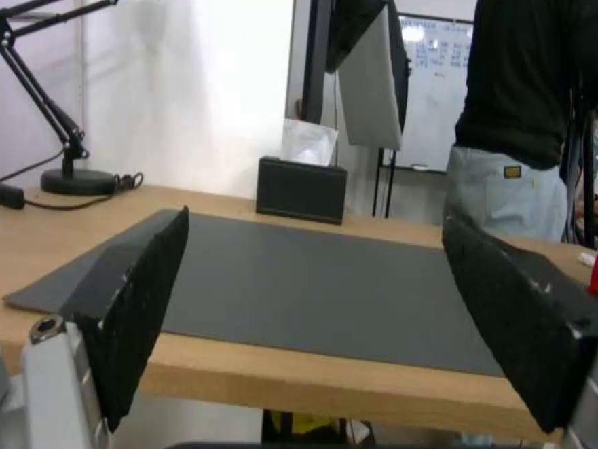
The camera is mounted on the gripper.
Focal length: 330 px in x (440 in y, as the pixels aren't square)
Quick one: depth of point (290, 170)?
Answer:
28.1 inches
Compared to point (120, 280), how much farther from the lens is point (126, 162)?
Answer:
30.2 inches
Quick one: depth of point (238, 135)?
Answer:
34.1 inches
Is point (232, 328) out past 22 inches from the camera? Yes or no?
Answer:
No
Give me the depth of point (596, 26).
Answer:
38.5 inches
How far does the camera sit from point (286, 189)?
Answer:
28.5 inches
